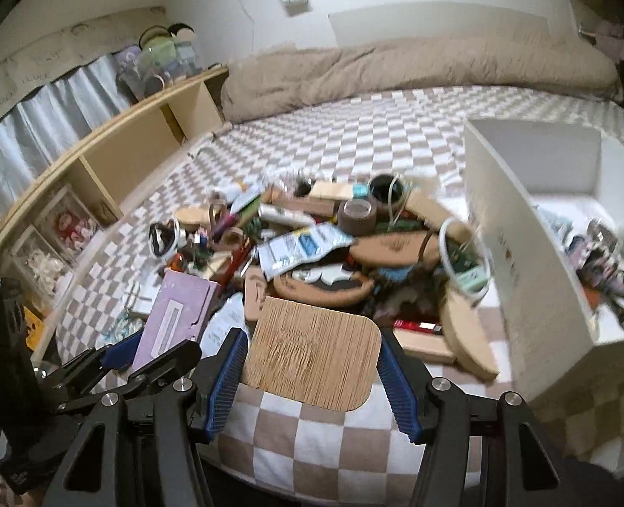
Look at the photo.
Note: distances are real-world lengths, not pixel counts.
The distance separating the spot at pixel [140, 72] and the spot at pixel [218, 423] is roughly 123.4 centimeters.
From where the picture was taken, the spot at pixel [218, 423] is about 6.7 centimeters away.
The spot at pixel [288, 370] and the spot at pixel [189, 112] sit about 132.2 centimeters from each other.
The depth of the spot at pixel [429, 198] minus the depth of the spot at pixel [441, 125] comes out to -25.5 centimeters.
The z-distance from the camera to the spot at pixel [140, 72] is 71.4 centimeters.
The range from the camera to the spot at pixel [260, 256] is 27.4 centimeters.
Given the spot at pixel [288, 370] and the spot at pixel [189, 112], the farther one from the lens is the spot at pixel [189, 112].
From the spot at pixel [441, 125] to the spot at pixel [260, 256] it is 53.0 centimeters.
